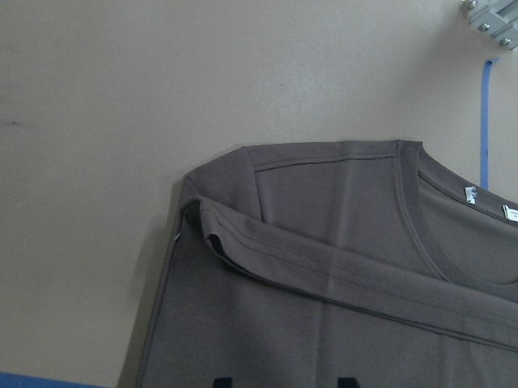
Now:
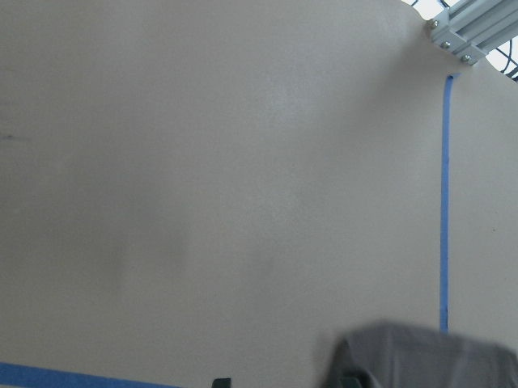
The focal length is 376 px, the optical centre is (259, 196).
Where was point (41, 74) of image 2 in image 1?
[48, 55]
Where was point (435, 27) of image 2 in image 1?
[472, 8]
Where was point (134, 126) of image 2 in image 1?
[149, 112]
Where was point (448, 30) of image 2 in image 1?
[488, 10]
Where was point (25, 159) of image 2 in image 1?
[30, 148]
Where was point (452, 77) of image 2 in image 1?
[490, 62]
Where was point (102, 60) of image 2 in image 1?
[114, 40]
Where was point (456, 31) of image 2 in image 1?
[497, 12]
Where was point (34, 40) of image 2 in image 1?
[41, 18]
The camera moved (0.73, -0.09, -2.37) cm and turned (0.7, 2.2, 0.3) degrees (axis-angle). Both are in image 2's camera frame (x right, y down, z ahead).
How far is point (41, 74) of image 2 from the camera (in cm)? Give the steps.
In image 1: (48, 55)
Lens distortion: small
Without the rotation = (48, 55) rotated by (-0.7, -2.2, -0.3) degrees = (29, 58)
Shift in y = 58 - 74 = -16 px
Pixels from centre = 58 - 196 = -138 px
Depth = (focal length * move down - pixels from centre * move ahead) / shift = (376 * (-0.09) - (-138) * (-2.37)) / (-16) = (-33.84 - 327.06) / (-16) = -360.9 / (-16) = 22.6 cm
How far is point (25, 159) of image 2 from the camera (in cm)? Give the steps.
In image 1: (30, 148)
Lens distortion: small
Without the rotation = (30, 148) rotated by (-0.7, -2.2, -0.3) degrees = (10, 153)
Shift in x = 10 - 25 = -15 px
Pixels from centre = 10 - 259 = -249 px
Depth = (focal length * move right - pixels from centre * move ahead) / shift = (376 * 0.73 - (-249) * (-2.37)) / (-15) = (274.48 - 590.13) / (-15) = -315.65 / (-15) = 21.0 cm
